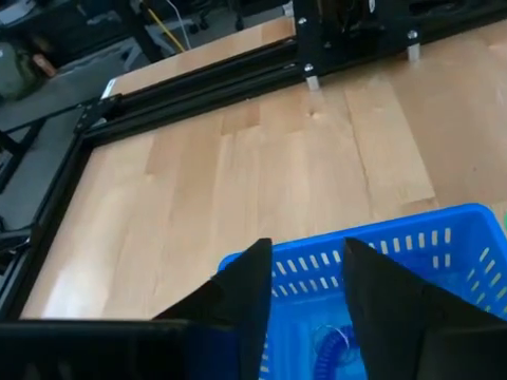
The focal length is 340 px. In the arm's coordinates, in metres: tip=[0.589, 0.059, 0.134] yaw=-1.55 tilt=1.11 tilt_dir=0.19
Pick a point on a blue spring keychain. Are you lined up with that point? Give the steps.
Blue spring keychain: pixel (332, 343)
Going straight down, the gripper lands at: (371, 363)
Offset right in the picture ≈ -0.021 m
Offset up in the picture ≈ 0.011 m
Picture right, in the arm's axes = (cos(yaw), sin(yaw)) = (cos(-1.55), sin(-1.55)) = (0.021, -1.000)
Picture up, in the arm's axes = (-sin(yaw), cos(yaw)) = (1.000, 0.021)
Move = offset right × picture right + offset up × picture up = -0.021 × (0.021, -1.000) + 0.011 × (1.000, 0.021) = (0.011, 0.021) m
Target = tip + move = (0.589, 0.059) + (0.011, 0.021) = (0.600, 0.080) m
Length of the move = √(0.011² + 0.021²) = 0.024 m
Lined up (within 0.02 m)? 0.024 ≥ 0.02, so no
